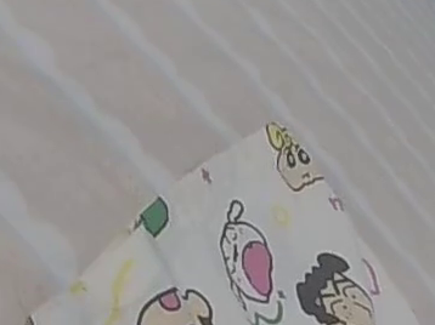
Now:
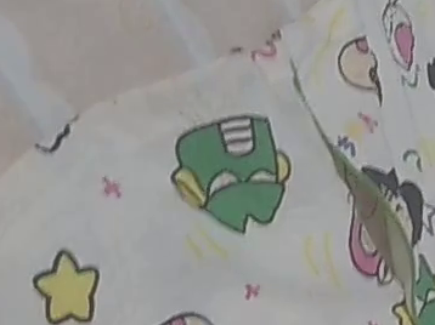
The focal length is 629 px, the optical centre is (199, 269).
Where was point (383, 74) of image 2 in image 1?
[220, 324]
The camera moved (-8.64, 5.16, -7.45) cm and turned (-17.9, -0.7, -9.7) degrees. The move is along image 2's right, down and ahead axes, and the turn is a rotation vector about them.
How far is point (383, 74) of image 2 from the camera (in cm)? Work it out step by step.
In image 1: (220, 324)
Lens distortion: too large to triangulate
Estimated depth ~ 32.8 cm
